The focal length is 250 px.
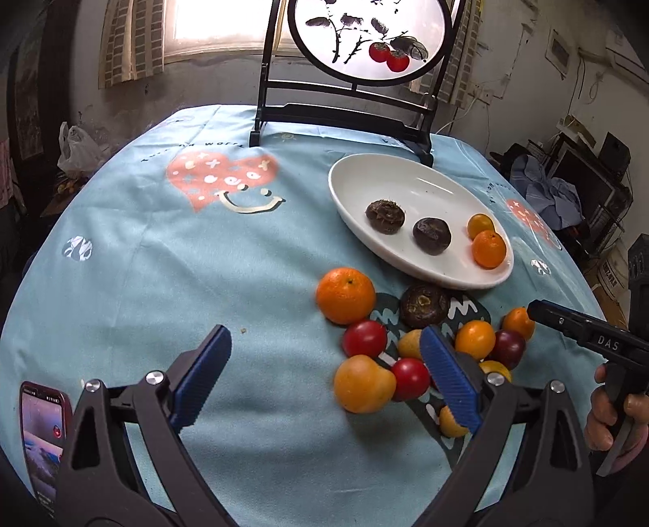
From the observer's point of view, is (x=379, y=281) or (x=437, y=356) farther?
(x=379, y=281)

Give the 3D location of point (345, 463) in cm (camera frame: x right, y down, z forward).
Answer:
(1.3, 13.0, 11.6)

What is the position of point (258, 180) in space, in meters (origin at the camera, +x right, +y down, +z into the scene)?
(-0.085, -0.099, 0.304)

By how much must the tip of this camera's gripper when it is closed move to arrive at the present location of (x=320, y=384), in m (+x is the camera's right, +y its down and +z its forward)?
(-0.002, 0.052, 0.023)

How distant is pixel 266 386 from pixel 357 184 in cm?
26.0

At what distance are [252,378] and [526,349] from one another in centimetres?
27.0

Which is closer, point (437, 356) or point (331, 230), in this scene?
point (437, 356)

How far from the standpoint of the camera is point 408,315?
19.3 cm

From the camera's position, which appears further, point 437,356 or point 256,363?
point 256,363

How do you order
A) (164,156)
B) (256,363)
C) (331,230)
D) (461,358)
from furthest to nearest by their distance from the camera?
(164,156), (331,230), (256,363), (461,358)

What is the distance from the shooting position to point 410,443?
12.8cm

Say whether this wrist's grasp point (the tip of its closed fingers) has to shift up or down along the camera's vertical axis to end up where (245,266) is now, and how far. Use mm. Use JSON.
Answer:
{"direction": "up", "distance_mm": 27}

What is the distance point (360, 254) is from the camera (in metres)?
0.242

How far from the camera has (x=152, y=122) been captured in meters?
0.836

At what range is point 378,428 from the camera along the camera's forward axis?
136 mm

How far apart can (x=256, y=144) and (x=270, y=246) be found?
247 millimetres

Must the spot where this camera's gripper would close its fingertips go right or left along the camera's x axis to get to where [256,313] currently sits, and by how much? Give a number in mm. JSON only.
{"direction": "left", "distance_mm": 51}

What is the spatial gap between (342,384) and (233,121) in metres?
0.538

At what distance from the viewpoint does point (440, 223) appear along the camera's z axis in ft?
0.845

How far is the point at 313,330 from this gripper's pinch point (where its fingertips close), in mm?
58

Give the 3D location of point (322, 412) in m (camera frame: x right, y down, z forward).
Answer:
(-0.001, 0.101, 0.140)

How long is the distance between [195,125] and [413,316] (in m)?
0.529

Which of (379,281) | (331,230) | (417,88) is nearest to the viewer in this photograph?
(379,281)

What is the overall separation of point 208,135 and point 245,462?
0.482m

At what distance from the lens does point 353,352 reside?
0.526 ft

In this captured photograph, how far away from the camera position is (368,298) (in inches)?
7.06

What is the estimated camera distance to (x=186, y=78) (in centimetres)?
74.5
